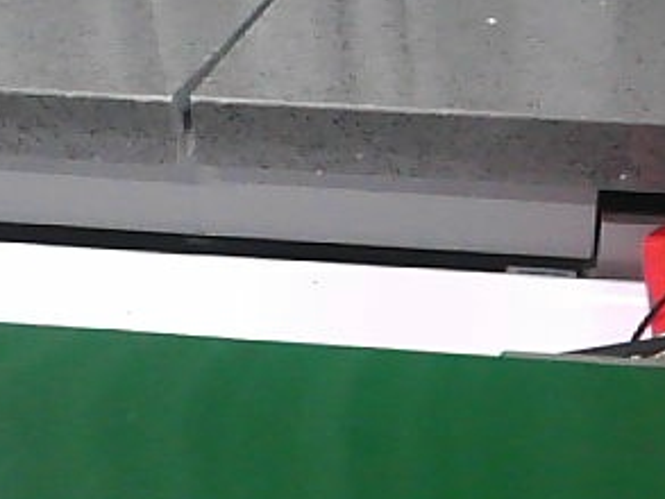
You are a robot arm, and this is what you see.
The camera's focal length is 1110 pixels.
Input: What's the camera depth reading for pixel (x=80, y=411)?
Options: 78.6cm | 39.7cm
Output: 39.7cm
Input: From this vantage point, how far off is pixel (x=352, y=203)?
Options: 22.4cm | 104.2cm | 62.4cm | 37.4cm
Output: 62.4cm
Input: camera to pixel (x=182, y=64) distance pls
Options: 140.5cm | 29.5cm | 306.7cm | 64.4cm
Output: 64.4cm
